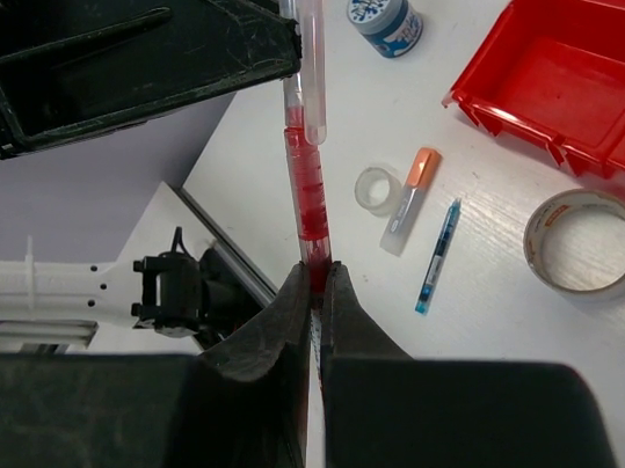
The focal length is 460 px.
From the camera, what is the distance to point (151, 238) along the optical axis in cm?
77.4

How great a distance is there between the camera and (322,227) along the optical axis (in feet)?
0.452

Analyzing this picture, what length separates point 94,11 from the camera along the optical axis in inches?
4.85

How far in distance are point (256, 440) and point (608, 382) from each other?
381 millimetres

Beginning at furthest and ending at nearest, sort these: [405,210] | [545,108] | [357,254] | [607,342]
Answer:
1. [357,254]
2. [405,210]
3. [545,108]
4. [607,342]

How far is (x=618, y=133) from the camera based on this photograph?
1.001 ft

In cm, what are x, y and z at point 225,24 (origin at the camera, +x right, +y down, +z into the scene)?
(-2.2, -5.4, 11.7)

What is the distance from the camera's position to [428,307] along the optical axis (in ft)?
1.470

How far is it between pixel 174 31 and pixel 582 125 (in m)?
0.391

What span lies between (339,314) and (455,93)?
1.149 ft

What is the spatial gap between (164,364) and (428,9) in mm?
589

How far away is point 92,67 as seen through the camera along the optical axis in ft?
0.422

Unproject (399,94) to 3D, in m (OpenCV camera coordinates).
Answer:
(0.103, -0.165, 0.528)

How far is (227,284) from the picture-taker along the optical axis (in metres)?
0.592

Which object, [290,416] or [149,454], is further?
[290,416]

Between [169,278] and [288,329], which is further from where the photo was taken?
[169,278]

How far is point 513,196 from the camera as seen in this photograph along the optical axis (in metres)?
0.418

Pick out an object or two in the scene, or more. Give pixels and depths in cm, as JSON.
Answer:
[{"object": "red pen", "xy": [306, 191], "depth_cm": 13.2}, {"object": "tray", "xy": [608, 71], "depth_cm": 38.6}]
